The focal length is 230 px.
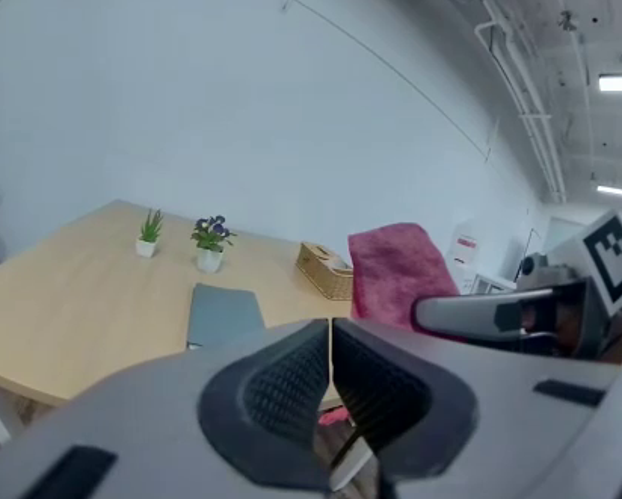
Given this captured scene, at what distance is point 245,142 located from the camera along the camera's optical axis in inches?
43.26

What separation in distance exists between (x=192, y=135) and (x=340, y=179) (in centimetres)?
90.2

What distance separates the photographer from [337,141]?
1.293m

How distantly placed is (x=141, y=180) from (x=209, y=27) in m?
0.884

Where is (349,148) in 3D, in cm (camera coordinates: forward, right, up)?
(134.2, 24.7, 64.1)

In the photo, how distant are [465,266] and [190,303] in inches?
88.80

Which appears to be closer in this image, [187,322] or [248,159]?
[187,322]

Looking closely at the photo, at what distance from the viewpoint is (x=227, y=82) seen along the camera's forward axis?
945 mm

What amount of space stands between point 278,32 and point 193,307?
4.646ft

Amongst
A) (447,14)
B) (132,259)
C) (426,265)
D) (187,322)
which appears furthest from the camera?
(447,14)

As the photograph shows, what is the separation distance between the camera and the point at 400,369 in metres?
0.069

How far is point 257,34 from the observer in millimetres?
887

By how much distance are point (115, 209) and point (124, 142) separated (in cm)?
36.6

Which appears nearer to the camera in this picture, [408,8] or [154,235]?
[154,235]

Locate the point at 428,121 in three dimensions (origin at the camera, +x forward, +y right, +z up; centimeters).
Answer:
(152.6, 96.9, 102.1)

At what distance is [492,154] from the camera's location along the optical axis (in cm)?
205.7

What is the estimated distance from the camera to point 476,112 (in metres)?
1.756

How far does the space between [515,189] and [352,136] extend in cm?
302.6

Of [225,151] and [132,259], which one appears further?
[225,151]

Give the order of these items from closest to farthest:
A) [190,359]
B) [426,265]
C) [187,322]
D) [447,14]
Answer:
[190,359] → [426,265] → [187,322] → [447,14]

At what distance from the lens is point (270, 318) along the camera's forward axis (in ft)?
1.761

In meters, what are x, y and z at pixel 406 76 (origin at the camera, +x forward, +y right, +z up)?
(1.316, 0.734, 1.293)

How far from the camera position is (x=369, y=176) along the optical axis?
1.462 m
